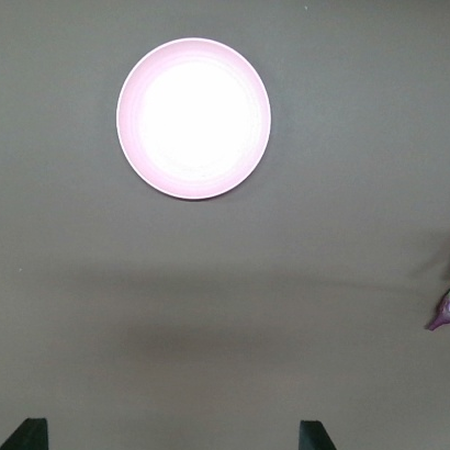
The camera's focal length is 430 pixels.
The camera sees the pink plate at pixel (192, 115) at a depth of 21.8 in.
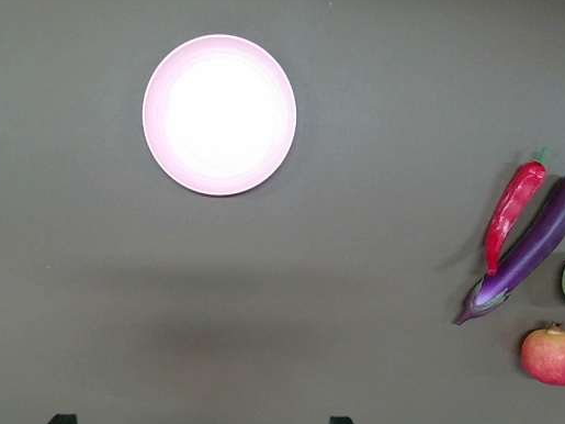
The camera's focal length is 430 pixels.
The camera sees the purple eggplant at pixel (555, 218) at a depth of 21.9 in.
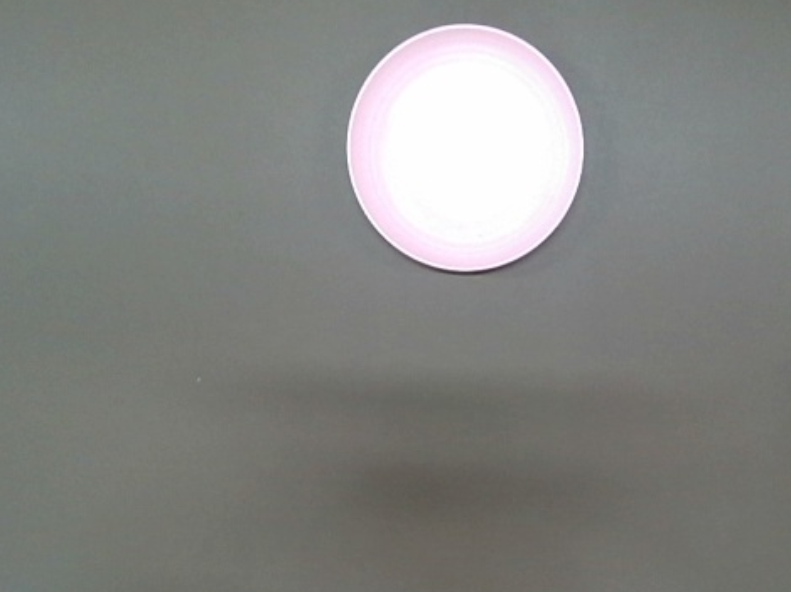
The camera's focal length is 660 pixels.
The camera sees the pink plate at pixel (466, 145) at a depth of 21.8 in.
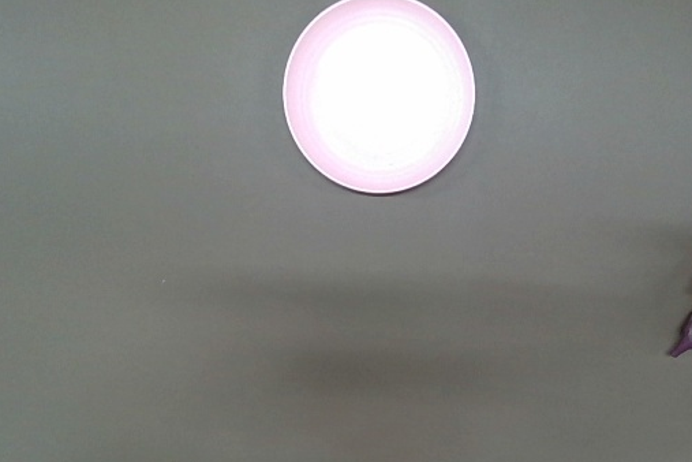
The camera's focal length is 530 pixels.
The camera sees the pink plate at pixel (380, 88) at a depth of 21.8 in.
